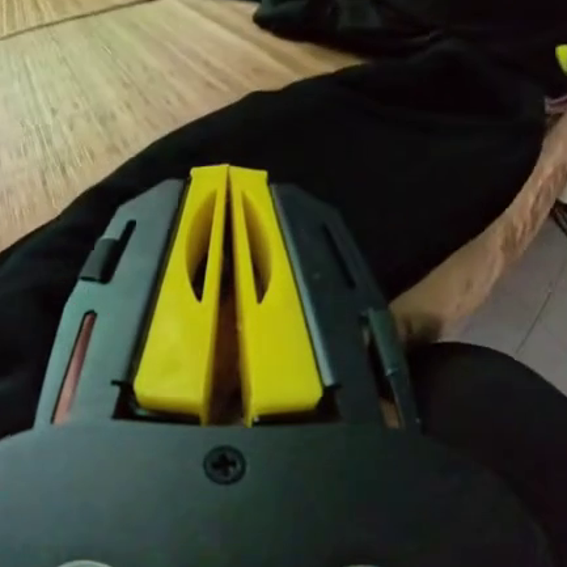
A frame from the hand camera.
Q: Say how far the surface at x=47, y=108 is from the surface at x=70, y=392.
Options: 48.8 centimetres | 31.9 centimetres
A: 48.8 centimetres
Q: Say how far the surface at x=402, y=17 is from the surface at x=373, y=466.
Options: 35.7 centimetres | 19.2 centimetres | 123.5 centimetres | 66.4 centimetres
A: 66.4 centimetres
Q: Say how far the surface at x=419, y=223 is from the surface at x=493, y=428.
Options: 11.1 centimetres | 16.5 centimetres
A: 16.5 centimetres
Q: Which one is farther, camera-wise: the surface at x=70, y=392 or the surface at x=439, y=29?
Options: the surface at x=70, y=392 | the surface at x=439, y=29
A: the surface at x=439, y=29
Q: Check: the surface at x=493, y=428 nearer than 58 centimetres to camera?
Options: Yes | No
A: Yes
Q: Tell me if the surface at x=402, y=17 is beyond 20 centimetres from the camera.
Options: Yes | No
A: Yes
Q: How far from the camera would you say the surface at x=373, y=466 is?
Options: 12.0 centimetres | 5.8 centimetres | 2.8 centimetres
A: 5.8 centimetres
